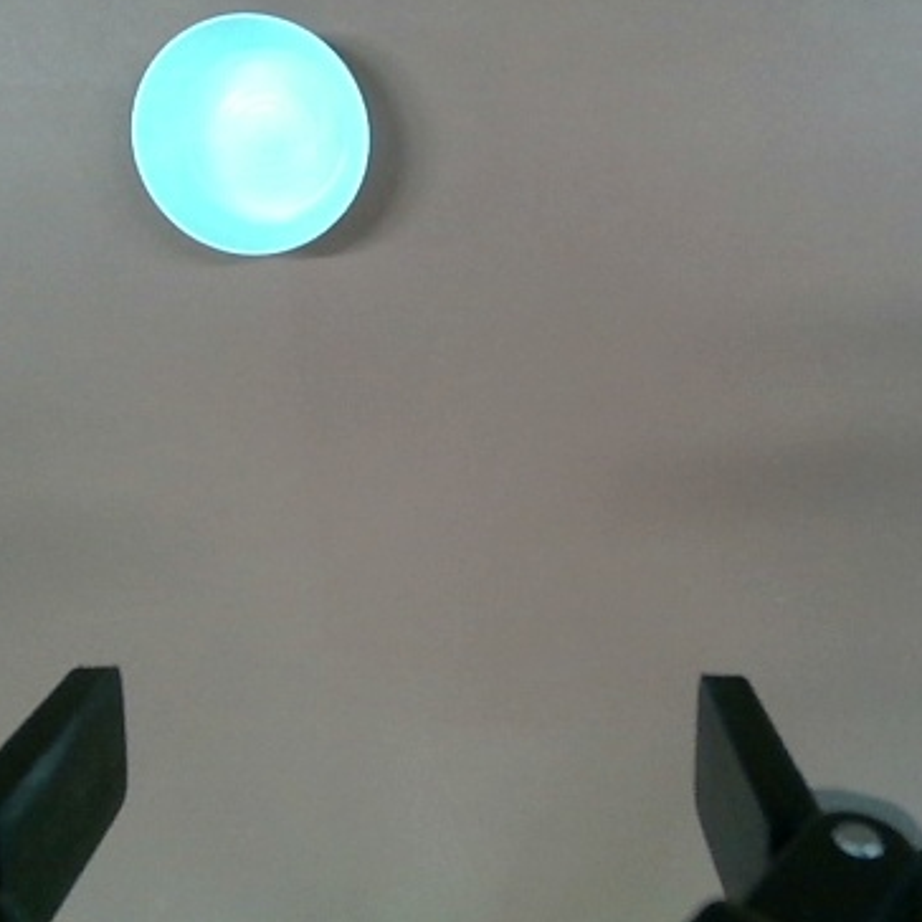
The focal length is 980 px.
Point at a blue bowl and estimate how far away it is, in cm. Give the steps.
Pixel: (252, 143)
Endpoints: (250, 13), (250, 254)
Size in the image = 254 - 13 = 241 px
Physical size ≈ 12.2 cm
Distance from the camera = focal length · physical size / size in the image = 980 · 12.2 / 241 = 49.6 cm
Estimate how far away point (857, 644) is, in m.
0.598
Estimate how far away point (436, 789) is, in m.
0.618
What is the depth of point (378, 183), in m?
0.543
